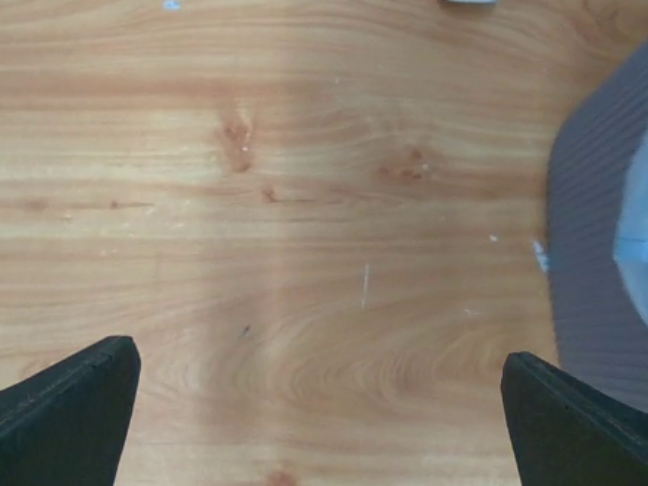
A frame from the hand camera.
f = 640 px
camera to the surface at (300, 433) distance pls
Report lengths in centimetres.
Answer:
30.4 centimetres
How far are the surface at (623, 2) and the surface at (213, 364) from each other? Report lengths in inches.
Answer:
11.6 inches
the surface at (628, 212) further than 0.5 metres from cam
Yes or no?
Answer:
no
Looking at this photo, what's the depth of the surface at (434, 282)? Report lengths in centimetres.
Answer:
32.1 centimetres
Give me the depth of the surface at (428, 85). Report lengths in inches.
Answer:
13.3 inches
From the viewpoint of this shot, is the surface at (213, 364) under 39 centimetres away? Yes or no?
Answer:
yes
